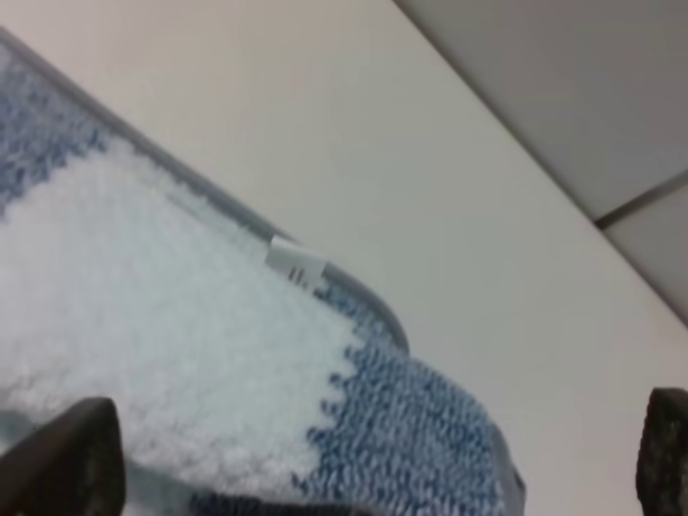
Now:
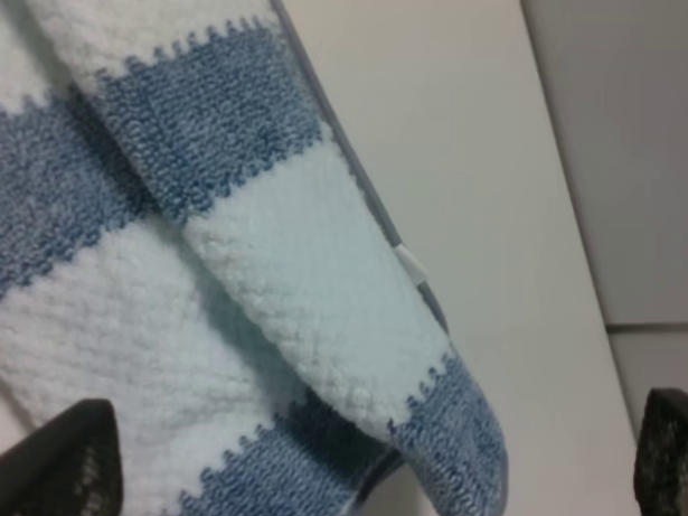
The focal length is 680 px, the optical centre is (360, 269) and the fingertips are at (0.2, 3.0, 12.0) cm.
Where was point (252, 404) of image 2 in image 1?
out of view
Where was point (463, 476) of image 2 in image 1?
[433, 504]
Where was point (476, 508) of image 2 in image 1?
out of view
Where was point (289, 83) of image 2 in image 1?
[4, 104]
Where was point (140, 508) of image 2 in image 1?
out of view
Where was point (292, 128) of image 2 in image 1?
[19, 154]
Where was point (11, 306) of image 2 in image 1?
out of view
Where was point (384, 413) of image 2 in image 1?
[280, 469]
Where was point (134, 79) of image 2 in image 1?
out of view
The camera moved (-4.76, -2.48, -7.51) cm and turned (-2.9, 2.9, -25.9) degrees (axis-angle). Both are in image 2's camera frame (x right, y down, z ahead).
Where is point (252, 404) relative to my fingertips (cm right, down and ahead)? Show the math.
In image 1: out of view, so can't triangulate
Estimated depth ~ 24.7 cm
Right of the camera = (x - centre x) * depth / focal length = (252 - 360) * 24.7 / 680 = -3.9 cm
Down from the camera = (y - centre y) * depth / focal length = (404 - 269) * 24.7 / 680 = 4.9 cm
From the fingertips = (right, down, depth) - fingertips = (-3.9, 4.9, 24.7) - (0.2, 3.0, 12.0) = (-4.1, 1.9, 12.7) cm
Would closing now pinch that exact spot? no
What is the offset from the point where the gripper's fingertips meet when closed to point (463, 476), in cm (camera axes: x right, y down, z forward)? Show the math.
In image 1: (433, 504)
Lens distortion: small
Corrected for the turn = (433, 504) rotated by (2.9, -2.9, 25.9) degrees = (298, 468)
Disparity in x = 298 - 463 = -165 px
Pixels from centre = 298 - 360 = -62 px
Depth = (focal length * move right - pixels from centre * move ahead) / disparity = (680 * (-4.76) - (-62) * (-7.51)) / (-165) = (-3236.8 - 465.62) / (-165) = -3702.42 / (-165) = 22.4 cm
Right of the camera = (x - centre x) * depth / focal length = (463 - 360) * 22.4 / 680 = 3.4 cm
Down from the camera = (y - centre y) * depth / focal length = (476 - 269) * 22.4 / 680 = 6.8 cm
From the fingertips = (right, down, depth) - fingertips = (3.4, 6.8, 22.4) - (0.2, 3.0, 12.0) = (3.2, 3.8, 10.4) cm
Would closing now pinch that exact spot? no
